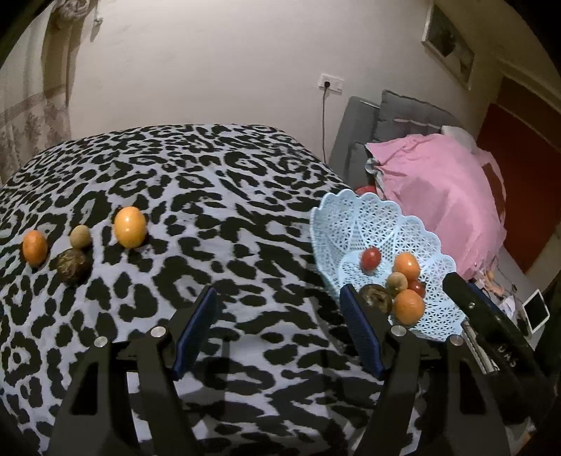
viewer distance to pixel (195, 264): 198mm
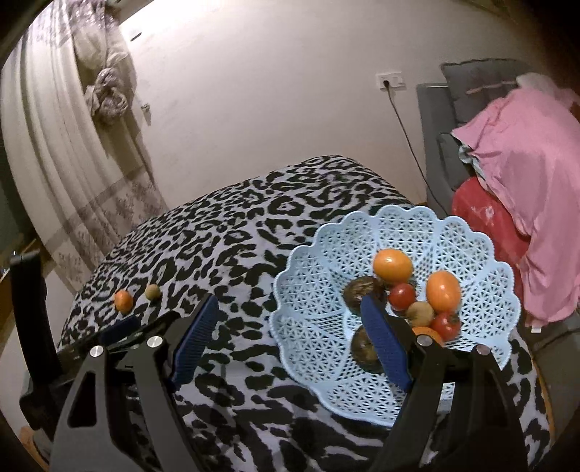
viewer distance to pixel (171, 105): 989mm
